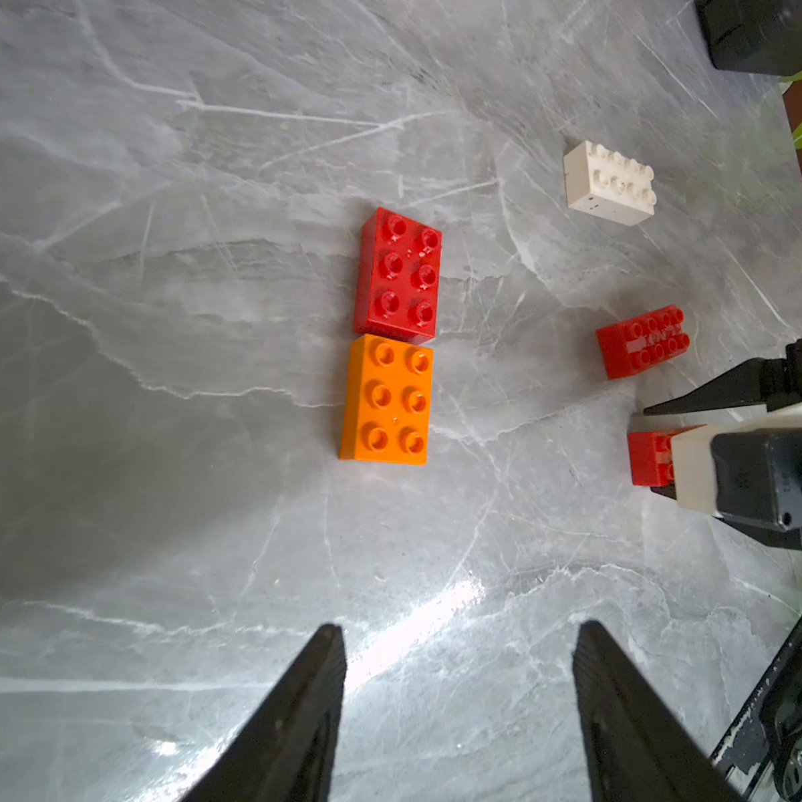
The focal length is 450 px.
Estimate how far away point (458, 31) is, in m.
0.254
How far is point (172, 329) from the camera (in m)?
0.162
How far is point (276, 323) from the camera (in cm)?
18.2
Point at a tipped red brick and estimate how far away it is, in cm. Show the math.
Position in the image: (643, 343)
Opposite edges: (636, 317), (652, 366)
Apparent size = sqrt((652 - 636)^2 + (366 - 317)^2) = 52 px
Actual size: about 3.0 cm
Distance = focal length * actual size / apparent size = 450 * 3.0 / 52 = 26.0 cm
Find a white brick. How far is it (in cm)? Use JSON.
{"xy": [607, 184], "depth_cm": 27.5}
